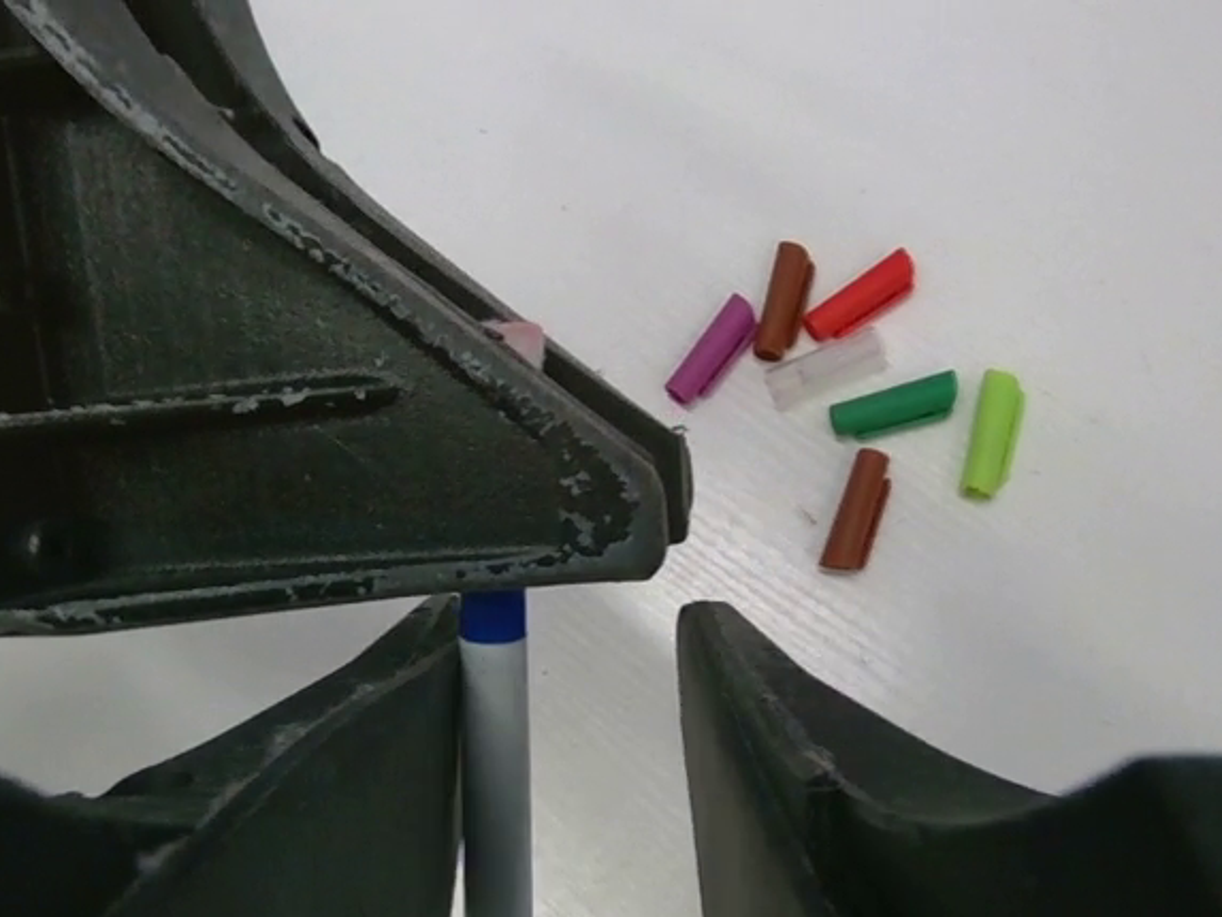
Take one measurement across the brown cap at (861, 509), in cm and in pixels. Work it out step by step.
Real span ≈ 4.1 cm
Endpoints: (841, 569), (881, 452)
Span in the image = sqrt((881 - 841)^2 + (569 - 452)^2) = 124 px
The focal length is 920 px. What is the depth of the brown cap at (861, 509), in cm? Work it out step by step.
Depth = focal length * real span / span in the image = 920 * 4.1 / 124 = 30.4 cm
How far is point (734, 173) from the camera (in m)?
0.341
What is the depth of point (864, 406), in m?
0.303
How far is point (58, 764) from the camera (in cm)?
33.1
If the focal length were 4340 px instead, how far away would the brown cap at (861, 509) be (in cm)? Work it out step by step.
Depth = focal length * real span / span in the image = 4340 * 4.1 / 124 = 143.5 cm
